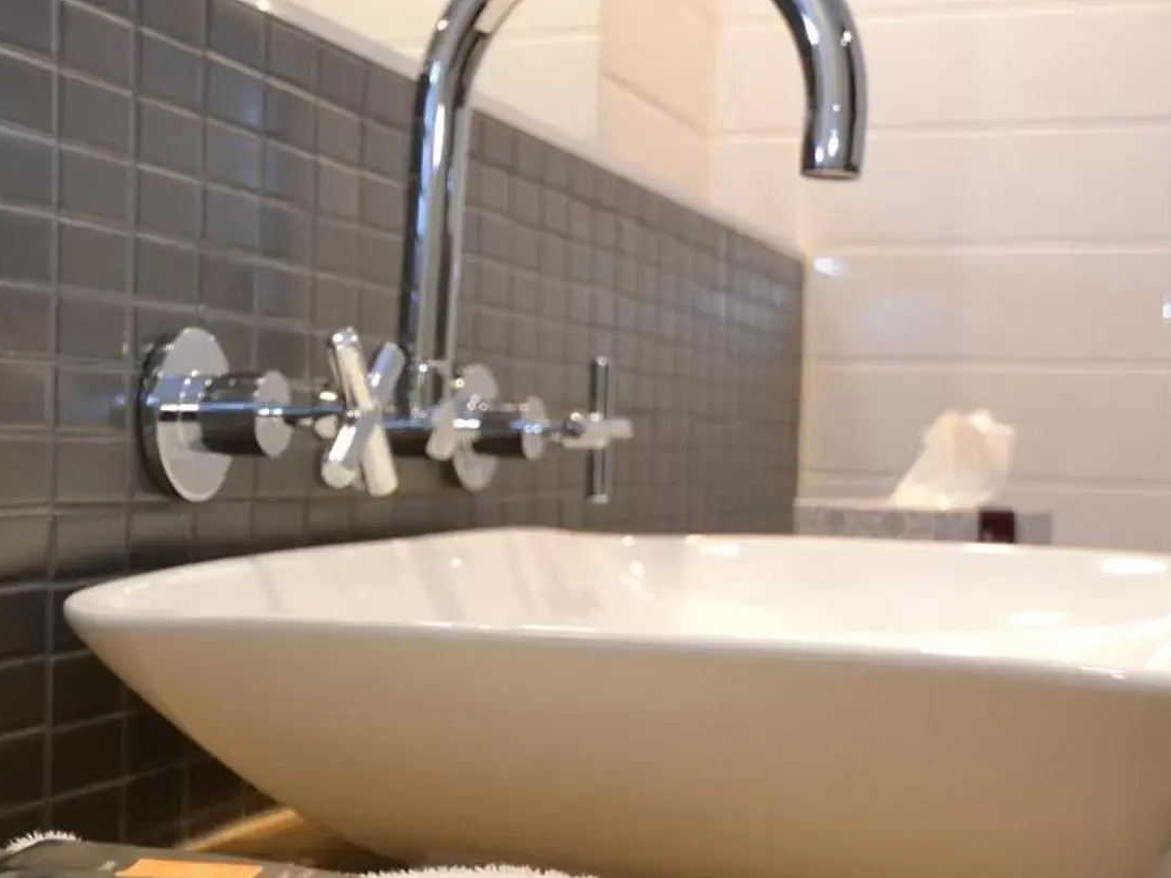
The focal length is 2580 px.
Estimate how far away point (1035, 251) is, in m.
1.930
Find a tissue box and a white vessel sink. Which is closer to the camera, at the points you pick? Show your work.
Tissue box: pixel (919, 523), depth: about 144.0 cm
White vessel sink: pixel (737, 714), depth: about 71.5 cm
Comparison: 71.5 < 144.0
Closer to the camera: white vessel sink
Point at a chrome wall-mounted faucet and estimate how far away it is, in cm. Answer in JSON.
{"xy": [436, 195], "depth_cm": 103.4}
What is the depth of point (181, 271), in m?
0.955
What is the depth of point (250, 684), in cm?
77.6
